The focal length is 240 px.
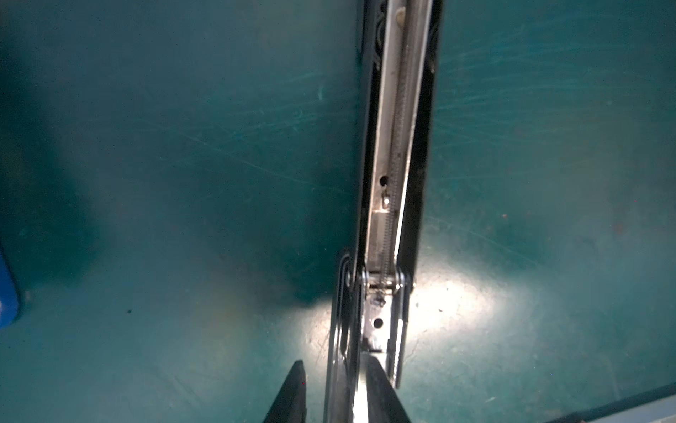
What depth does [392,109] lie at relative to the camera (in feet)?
0.30

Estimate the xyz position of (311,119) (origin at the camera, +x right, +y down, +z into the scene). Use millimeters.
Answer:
(-12, -36, 104)

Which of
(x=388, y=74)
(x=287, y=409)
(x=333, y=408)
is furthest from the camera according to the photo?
(x=333, y=408)

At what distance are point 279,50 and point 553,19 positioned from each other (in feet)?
0.36

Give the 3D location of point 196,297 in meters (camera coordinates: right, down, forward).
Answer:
(-0.070, 0.040, 0.116)

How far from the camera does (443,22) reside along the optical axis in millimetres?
99

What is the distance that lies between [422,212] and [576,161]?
0.228ft

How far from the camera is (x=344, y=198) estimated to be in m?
0.11

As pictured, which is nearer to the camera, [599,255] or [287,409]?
[287,409]

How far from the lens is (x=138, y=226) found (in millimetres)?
111

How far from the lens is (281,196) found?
109mm

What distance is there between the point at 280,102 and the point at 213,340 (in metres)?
0.11

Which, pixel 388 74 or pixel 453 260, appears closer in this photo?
pixel 388 74

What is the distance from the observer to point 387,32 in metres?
0.09

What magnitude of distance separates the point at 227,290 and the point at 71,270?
0.08 m

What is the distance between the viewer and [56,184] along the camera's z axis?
10.8 cm

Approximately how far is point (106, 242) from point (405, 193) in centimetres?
14.0

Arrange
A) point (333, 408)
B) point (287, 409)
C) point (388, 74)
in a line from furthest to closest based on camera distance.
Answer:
point (333, 408)
point (388, 74)
point (287, 409)

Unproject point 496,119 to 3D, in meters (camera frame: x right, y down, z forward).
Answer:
(0.068, -0.036, 0.105)

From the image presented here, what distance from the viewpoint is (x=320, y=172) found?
4.24 inches

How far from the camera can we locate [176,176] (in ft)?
0.35

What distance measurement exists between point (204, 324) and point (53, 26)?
5.23 inches

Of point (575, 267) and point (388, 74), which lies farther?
point (575, 267)
